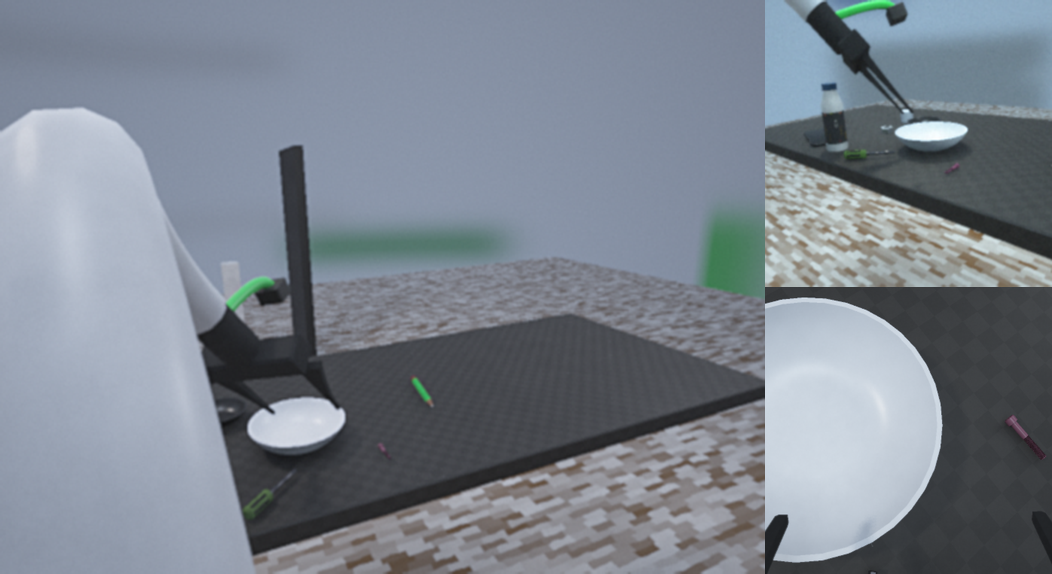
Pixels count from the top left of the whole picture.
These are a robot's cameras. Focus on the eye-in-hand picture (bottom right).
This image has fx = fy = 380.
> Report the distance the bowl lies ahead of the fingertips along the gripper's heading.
8.5 cm
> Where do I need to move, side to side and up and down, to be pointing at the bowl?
6.5 cm left / 0.0 cm up
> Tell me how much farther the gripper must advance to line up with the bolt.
10.4 cm
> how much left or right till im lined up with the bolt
7.8 cm right
